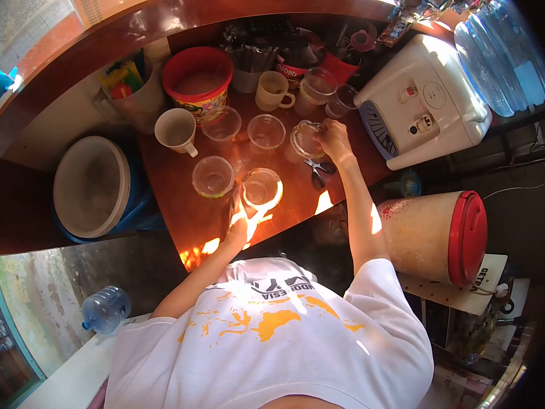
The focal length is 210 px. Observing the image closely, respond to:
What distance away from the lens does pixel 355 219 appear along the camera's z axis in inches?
15.39

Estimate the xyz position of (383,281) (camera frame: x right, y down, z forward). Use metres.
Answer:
(0.174, 0.118, 0.275)

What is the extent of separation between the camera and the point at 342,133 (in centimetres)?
40.8

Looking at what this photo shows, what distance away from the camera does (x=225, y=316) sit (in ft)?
0.781

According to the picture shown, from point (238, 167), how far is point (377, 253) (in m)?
0.398

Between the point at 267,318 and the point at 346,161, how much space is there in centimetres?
30.6

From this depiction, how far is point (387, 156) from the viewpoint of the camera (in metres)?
0.632

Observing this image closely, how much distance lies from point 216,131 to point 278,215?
0.938ft

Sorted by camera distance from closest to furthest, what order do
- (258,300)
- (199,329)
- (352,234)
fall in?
(199,329)
(258,300)
(352,234)

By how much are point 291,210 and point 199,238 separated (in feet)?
0.856

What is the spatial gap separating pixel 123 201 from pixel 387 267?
62.5 cm

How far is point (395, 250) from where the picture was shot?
1.674 ft

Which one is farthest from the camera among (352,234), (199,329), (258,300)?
(352,234)

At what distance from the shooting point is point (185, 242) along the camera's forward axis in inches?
20.10

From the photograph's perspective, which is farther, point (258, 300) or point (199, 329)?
point (258, 300)

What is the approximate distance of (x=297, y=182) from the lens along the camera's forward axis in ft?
1.948

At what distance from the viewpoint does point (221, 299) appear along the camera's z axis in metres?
0.265

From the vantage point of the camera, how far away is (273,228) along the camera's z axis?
0.570 m

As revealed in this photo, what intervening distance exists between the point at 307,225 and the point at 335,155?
78.4 centimetres

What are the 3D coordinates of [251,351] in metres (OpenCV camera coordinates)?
(-0.018, 0.156, 0.182)

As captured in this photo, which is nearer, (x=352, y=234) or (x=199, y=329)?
(x=199, y=329)

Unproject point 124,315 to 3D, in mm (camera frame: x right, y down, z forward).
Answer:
(-956, 753, 984)
